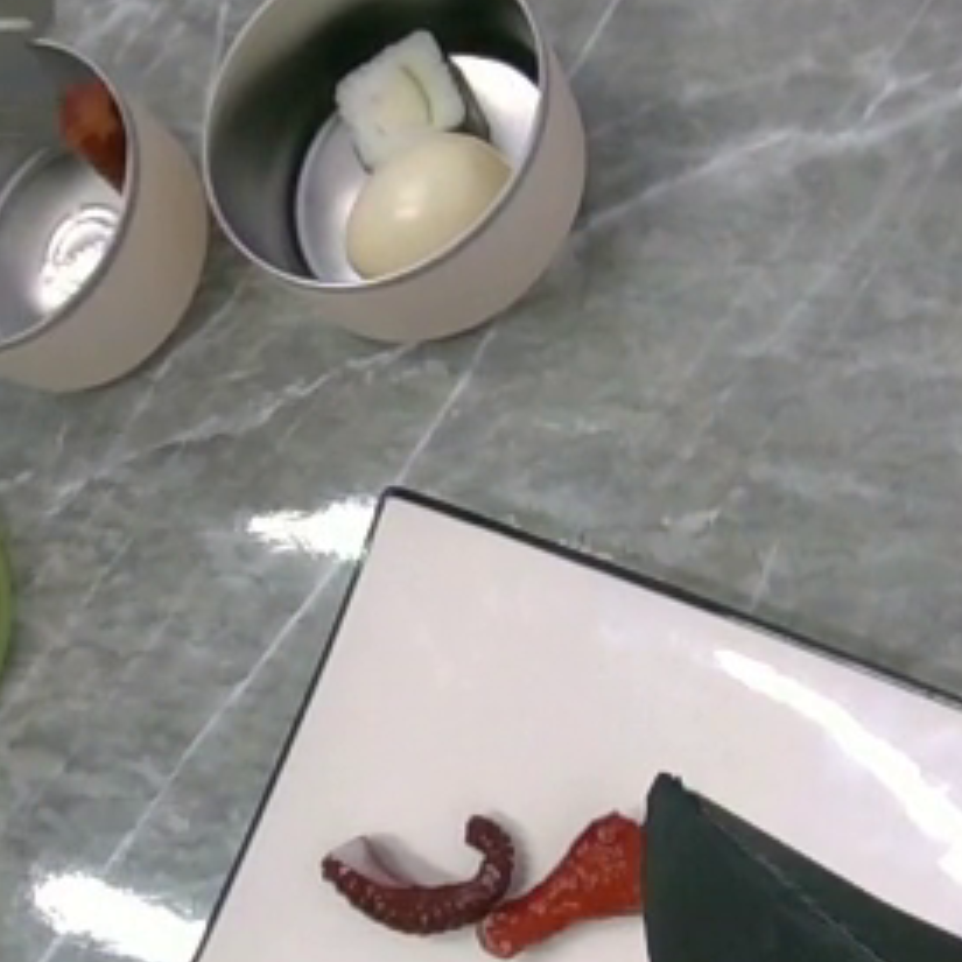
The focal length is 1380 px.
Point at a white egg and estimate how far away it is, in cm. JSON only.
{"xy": [446, 180], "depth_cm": 43.8}
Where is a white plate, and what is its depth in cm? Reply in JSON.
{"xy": [508, 676], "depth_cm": 43.9}
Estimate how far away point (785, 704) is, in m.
0.40
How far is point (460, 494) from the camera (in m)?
0.47
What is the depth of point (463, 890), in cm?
43.3
